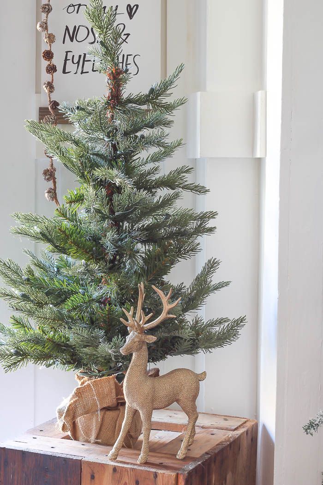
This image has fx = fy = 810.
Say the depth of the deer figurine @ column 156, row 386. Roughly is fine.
1.3 metres

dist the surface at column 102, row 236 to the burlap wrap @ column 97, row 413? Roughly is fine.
0.3 metres

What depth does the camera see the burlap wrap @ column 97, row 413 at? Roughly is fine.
1.4 metres

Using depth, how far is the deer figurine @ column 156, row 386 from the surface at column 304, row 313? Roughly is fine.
0.3 metres

